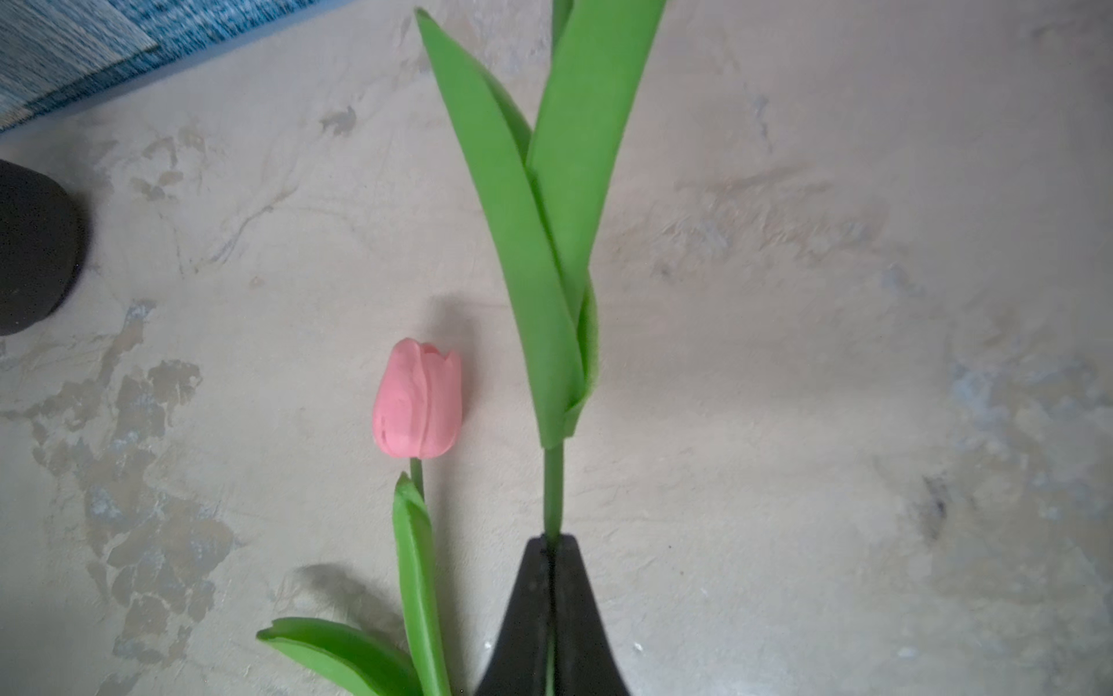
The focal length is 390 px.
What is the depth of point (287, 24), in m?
0.241
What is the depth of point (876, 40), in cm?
16.3
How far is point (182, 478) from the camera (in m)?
0.210
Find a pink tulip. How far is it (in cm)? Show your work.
Location: (419, 402)
Edges: (378, 391), (461, 412)
Apparent size = √((461 - 378)² + (412 - 391)²) = 86 px
Real size ≈ 3.4 cm
Distance = focal length · real size / apparent size = 390 · 3.4 / 86 = 15.4 cm
